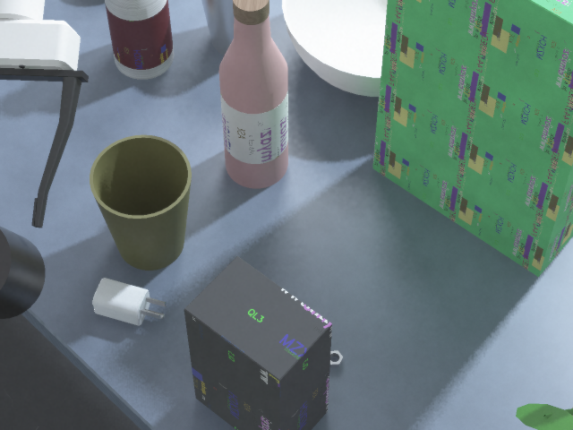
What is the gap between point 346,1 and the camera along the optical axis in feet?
4.54

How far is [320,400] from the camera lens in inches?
44.03

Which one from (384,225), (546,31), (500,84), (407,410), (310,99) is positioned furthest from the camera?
(310,99)

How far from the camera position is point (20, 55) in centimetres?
109.5

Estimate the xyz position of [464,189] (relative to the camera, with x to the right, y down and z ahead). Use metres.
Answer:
(0.158, -0.023, 1.210)

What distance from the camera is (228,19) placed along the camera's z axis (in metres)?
1.31

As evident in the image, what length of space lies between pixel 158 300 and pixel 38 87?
29.0cm

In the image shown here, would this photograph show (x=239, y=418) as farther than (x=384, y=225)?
No

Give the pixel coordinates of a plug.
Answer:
(124, 302)

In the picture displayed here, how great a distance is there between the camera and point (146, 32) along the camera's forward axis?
129.7 cm

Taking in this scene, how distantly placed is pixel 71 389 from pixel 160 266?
0.80 metres

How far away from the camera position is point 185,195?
45.41 inches

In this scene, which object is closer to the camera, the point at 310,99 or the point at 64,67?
the point at 64,67

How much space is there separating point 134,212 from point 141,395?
0.591 feet

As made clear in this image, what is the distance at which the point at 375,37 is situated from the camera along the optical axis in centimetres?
137.8

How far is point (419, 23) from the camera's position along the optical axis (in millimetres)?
1089

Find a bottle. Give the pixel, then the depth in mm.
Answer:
(254, 99), 1168 mm

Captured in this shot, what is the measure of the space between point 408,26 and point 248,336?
0.29 metres

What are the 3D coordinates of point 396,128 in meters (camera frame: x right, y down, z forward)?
(0.098, -0.077, 1.217)
